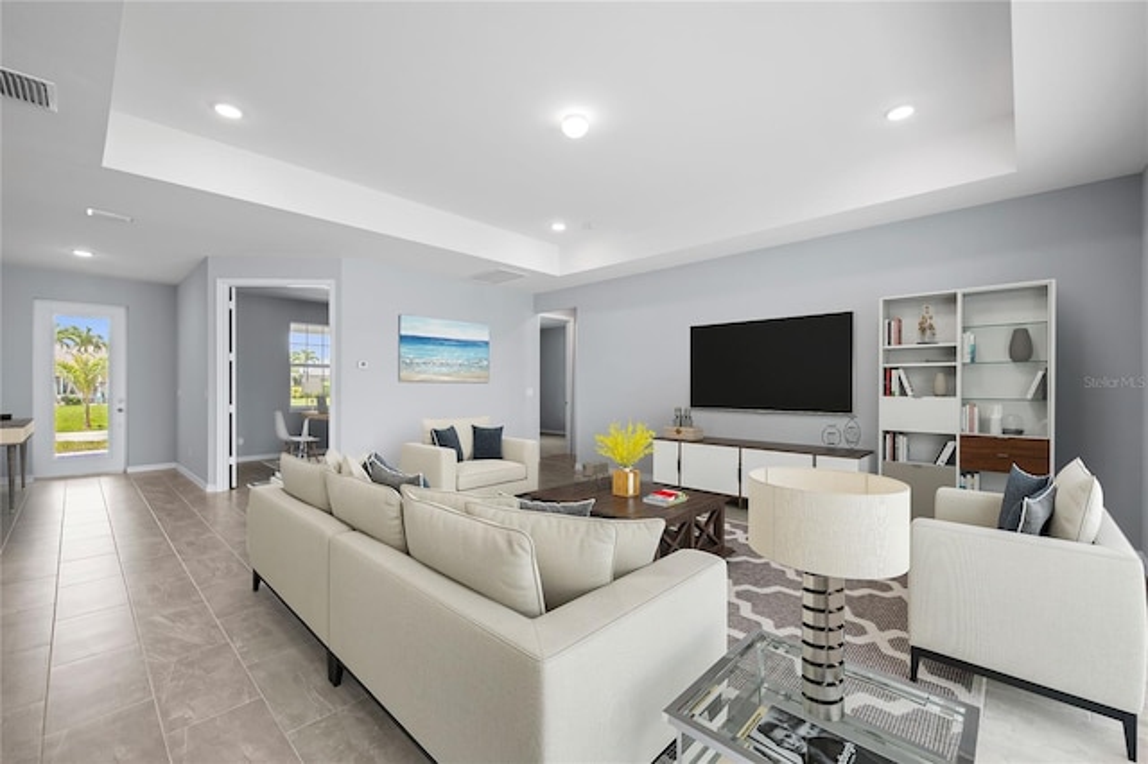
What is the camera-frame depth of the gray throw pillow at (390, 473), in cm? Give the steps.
Edge pixels: (365, 458), (425, 487)
Physical size across the view ≈ 32.4 cm
Size in pixels = sqrt((425 - 365)^2 + (487 - 458)^2) = 67 px
Focal length ≈ 520 px
Depth = focal length * physical size / size in pixels = 520 * 32.4 / 67 = 251.5 cm
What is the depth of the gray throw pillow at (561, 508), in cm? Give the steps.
Edge pixels: (519, 508), (592, 508)
Physical size across the view ≈ 28.2 cm
Size in pixels = 592 - 519 = 73 px
Depth = focal length * physical size / size in pixels = 520 * 28.2 / 73 = 200.9 cm
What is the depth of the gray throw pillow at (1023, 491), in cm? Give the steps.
Edge pixels: (1031, 472), (1009, 531)
Physical size across the view ≈ 26.6 cm
Size in pixels = sqrt((1031 - 1009)^2 + (531 - 472)^2) = 63 px
Depth = focal length * physical size / size in pixels = 520 * 26.6 / 63 = 219.6 cm
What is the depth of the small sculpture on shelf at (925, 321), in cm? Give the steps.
Edge pixels: (925, 304), (927, 343)
Physical size across the view ≈ 30.6 cm
Size in pixels = sqrt((927 - 925)^2 + (343 - 304)^2) = 39 px
Depth = focal length * physical size / size in pixels = 520 * 30.6 / 39 = 408.0 cm
